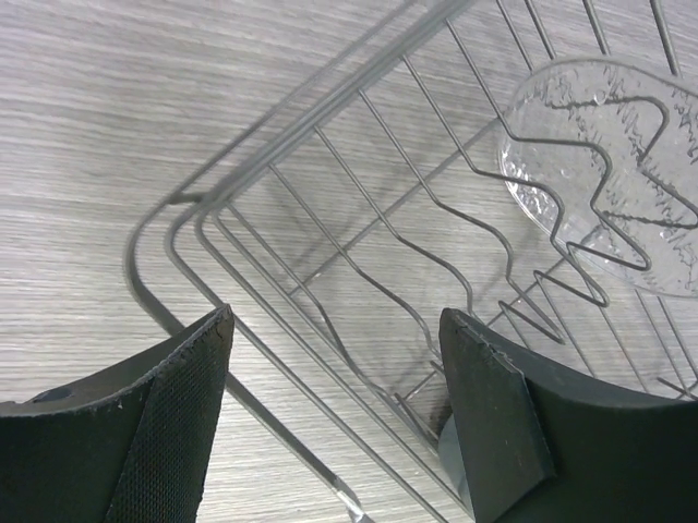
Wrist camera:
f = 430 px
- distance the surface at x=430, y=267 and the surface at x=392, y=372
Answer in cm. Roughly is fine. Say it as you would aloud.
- Eight centimetres.
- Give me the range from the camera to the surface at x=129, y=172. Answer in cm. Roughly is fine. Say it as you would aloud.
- Twenty-two centimetres.
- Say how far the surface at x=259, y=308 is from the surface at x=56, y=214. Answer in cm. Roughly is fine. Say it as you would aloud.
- Eleven centimetres.
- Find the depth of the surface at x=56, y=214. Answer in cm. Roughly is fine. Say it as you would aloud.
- Twenty-one centimetres.
